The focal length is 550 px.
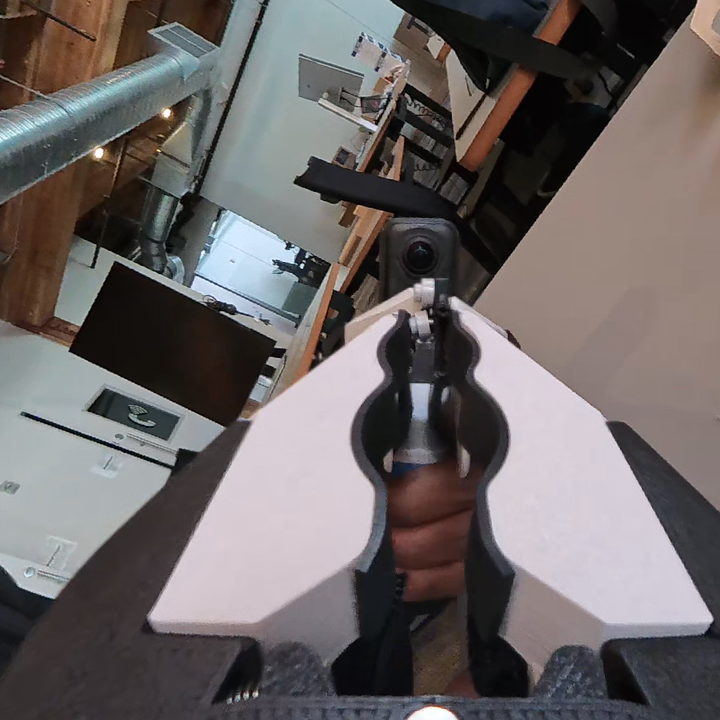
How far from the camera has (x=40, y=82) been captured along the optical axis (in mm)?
4639

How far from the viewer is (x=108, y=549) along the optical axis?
0.077m

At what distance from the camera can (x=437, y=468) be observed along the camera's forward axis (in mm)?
230

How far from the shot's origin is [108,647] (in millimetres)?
66

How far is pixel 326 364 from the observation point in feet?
0.362

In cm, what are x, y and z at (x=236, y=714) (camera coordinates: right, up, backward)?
(-1.1, -3.3, -5.4)

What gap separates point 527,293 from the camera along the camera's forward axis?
413 millimetres

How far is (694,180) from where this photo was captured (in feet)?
0.905

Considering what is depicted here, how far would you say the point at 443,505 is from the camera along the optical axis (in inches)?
8.86

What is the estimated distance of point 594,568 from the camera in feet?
0.220
